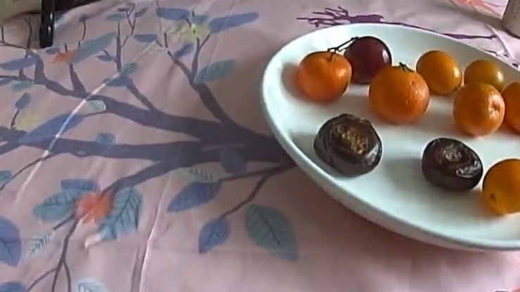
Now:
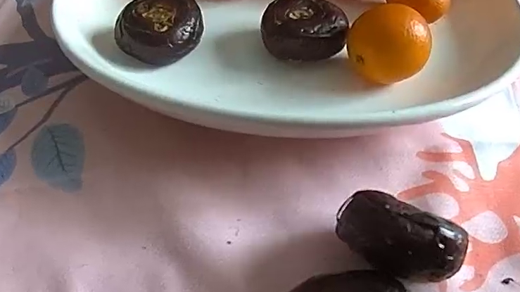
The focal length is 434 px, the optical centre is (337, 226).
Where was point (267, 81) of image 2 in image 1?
[428, 201]
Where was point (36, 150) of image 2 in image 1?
[249, 223]
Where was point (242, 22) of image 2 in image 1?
[403, 149]
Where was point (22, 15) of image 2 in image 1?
[199, 93]
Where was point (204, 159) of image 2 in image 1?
[388, 254]
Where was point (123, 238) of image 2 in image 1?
out of view
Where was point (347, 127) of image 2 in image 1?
[495, 249]
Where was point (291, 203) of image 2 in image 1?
out of view
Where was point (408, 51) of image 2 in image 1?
out of view
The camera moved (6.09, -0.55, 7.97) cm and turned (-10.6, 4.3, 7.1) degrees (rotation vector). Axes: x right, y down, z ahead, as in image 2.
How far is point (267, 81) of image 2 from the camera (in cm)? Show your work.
Match in image 1: (428, 201)
Lens distortion: too large to triangulate
Depth ≈ 18.0 cm
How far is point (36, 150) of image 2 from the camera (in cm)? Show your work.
Match in image 1: (249, 223)
Lens distortion: too large to triangulate
Depth ≈ 15.3 cm
